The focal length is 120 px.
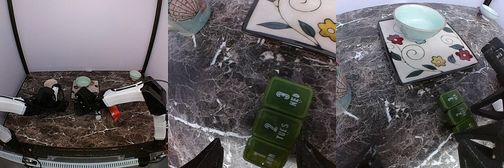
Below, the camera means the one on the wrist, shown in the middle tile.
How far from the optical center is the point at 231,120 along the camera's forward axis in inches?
5.43

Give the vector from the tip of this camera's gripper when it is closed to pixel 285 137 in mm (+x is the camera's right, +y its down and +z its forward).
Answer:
(22, -6, 1)

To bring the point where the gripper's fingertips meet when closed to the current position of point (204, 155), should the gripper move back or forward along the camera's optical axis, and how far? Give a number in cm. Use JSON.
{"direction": "back", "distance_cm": 2.7}

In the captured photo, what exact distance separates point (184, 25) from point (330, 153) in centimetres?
26.3

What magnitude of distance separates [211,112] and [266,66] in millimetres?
90

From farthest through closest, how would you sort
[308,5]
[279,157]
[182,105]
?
1. [182,105]
2. [308,5]
3. [279,157]

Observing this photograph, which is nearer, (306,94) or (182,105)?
(306,94)

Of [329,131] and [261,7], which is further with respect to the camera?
[261,7]

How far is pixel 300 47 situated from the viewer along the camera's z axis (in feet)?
0.35

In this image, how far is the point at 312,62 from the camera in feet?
0.39

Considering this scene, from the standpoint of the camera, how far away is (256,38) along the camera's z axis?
0.473 feet

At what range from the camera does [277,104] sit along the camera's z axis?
101 mm

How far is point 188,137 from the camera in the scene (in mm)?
158

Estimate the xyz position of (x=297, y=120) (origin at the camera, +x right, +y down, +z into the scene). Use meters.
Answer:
(0.039, 0.031, 0.094)

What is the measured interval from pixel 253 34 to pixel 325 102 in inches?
4.23

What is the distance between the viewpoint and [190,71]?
0.17 meters

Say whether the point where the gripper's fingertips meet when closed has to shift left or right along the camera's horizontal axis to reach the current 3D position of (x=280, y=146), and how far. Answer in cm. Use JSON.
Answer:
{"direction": "right", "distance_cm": 1.8}

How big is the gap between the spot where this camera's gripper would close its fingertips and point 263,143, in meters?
0.007

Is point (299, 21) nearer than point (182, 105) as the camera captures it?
Yes

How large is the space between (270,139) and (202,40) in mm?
172

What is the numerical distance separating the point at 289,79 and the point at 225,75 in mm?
79

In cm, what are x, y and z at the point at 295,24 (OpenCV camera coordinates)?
(4.9, -6.8, 11.9)

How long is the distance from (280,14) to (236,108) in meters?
0.13

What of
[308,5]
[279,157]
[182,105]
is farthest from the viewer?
[182,105]

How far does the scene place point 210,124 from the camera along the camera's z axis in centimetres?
14.7

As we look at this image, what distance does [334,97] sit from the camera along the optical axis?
0.10m

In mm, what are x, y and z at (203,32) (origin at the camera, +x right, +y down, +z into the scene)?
(-82, -85, 179)
